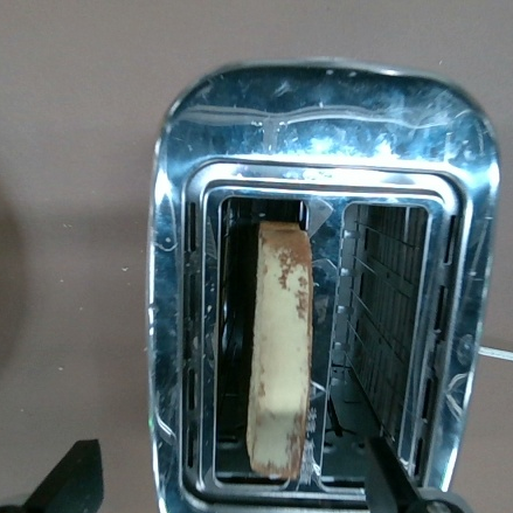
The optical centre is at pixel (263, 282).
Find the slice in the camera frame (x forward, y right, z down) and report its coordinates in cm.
(16.0, 0.7, 1.6)
